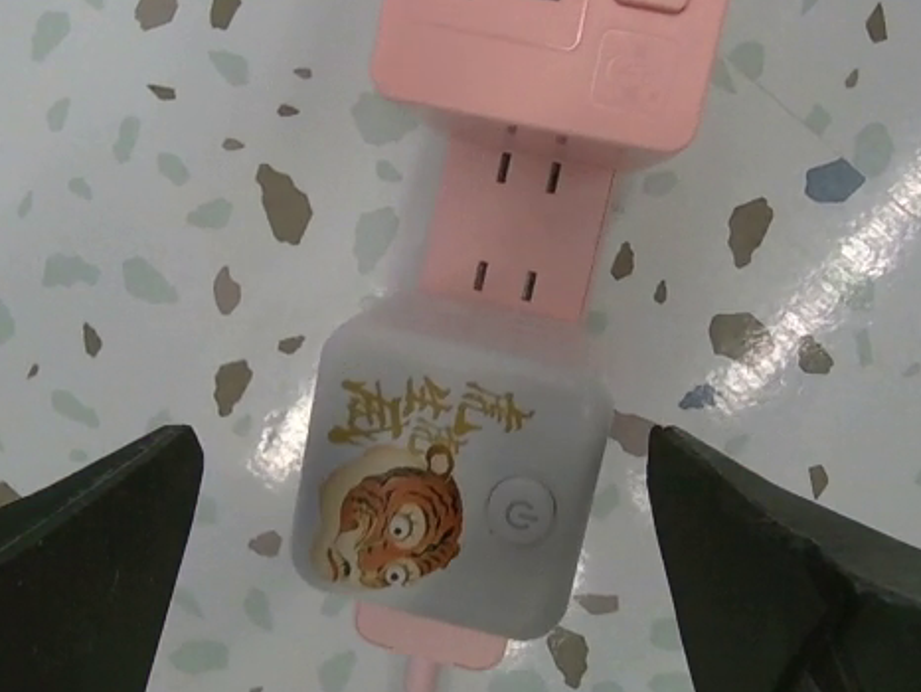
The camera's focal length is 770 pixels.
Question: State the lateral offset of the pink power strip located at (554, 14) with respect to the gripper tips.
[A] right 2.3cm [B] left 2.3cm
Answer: A

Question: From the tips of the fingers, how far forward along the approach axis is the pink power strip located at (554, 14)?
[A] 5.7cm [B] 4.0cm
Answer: B

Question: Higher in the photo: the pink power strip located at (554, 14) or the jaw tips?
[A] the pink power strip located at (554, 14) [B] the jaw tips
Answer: A

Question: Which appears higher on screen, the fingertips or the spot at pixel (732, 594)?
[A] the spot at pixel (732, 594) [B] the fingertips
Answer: B

